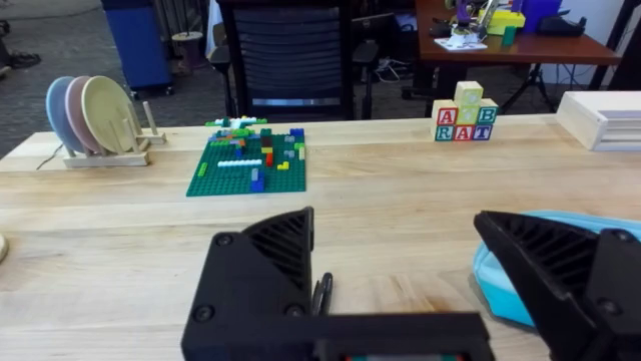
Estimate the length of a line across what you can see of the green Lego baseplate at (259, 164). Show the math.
True span ≈ 15.6 cm
Opposite edges: (196, 167), (304, 162)
Span in the image = √((304 - 196)² + (167 - 162)²) = 108 px
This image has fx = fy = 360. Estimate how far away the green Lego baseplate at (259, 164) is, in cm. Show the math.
Depth = focal length × true span / span in the image = 360 × 15.6 / 108 = 52.0 cm
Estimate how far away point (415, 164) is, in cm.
53.4
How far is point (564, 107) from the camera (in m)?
0.620
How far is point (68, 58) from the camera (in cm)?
364.4
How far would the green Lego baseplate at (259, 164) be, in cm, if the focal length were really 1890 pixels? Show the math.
Depth = focal length × true span / span in the image = 1890 × 15.6 / 108 = 273.0 cm
